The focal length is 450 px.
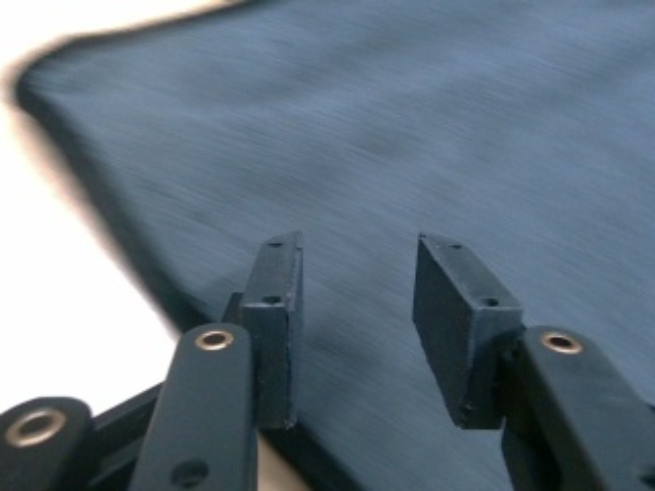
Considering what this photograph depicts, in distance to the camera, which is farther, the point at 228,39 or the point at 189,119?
the point at 228,39

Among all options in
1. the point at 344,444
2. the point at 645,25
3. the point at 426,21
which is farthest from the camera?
the point at 645,25

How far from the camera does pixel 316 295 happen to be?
0.533 feet

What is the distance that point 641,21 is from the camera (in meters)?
0.286

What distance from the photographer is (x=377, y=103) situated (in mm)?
206

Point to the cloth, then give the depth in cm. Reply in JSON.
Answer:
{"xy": [457, 154], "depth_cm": 20.6}

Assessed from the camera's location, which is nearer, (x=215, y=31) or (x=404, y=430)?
(x=404, y=430)

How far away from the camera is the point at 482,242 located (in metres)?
0.190

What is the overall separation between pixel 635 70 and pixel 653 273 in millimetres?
142

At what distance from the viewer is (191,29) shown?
201mm

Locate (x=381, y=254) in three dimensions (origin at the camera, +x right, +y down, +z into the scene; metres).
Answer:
(0.021, 0.004, 0.174)

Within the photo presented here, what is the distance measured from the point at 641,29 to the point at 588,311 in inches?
8.34

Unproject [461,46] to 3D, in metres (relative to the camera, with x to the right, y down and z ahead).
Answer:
(0.072, -0.107, 0.239)

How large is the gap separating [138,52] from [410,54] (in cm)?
13.0

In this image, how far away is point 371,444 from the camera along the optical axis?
146 mm

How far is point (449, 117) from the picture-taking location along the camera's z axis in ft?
0.702

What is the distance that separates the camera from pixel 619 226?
208 mm

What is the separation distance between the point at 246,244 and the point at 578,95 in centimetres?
20.6
